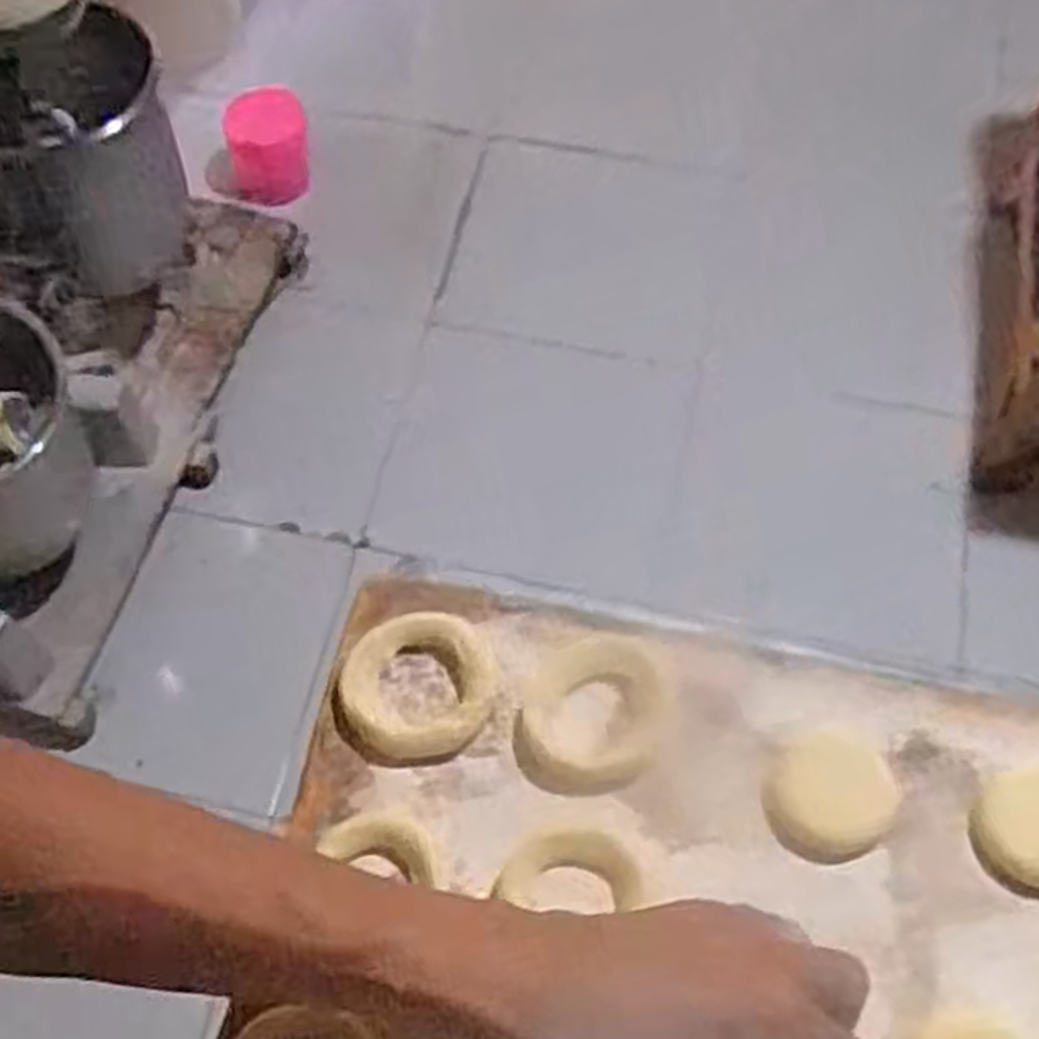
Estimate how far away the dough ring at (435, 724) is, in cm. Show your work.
Edges: (332, 689), (495, 689)
True span ≈ 6.7 cm
Span in the image = 495 - 332 = 163 px
Focal length ≈ 1150 px
Depth = focal length × true span / span in the image = 1150 × 6.7 / 163 = 47.3 cm
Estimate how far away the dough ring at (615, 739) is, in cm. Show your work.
Edges: (592, 632), (591, 794)
True span ≈ 6.5 cm
Span in the image = √((592 - 591)² + (794 - 632)²) = 162 px
Depth = focal length × true span / span in the image = 1150 × 6.5 / 162 = 46.1 cm
